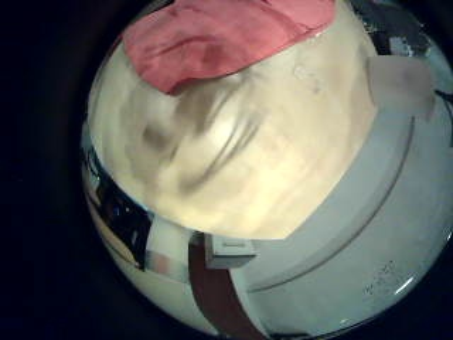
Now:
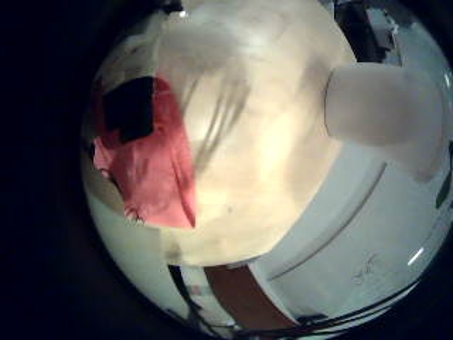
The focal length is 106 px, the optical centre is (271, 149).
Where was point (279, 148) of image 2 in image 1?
[349, 74]
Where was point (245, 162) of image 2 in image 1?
[335, 64]
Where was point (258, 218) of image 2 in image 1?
[321, 137]
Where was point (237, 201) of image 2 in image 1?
[322, 89]
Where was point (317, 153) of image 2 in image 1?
[363, 105]
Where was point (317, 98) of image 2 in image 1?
[363, 66]
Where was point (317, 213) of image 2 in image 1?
[329, 218]
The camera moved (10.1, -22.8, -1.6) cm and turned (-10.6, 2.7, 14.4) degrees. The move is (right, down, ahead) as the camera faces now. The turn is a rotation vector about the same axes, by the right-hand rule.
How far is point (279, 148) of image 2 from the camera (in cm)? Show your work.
Same point in image 1: (349, 74)
Lens distortion: too large to triangulate
Depth ≈ 15.2 cm
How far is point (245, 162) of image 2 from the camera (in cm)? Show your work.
Same point in image 1: (335, 64)
Lens distortion: too large to triangulate
Depth ≈ 13.2 cm
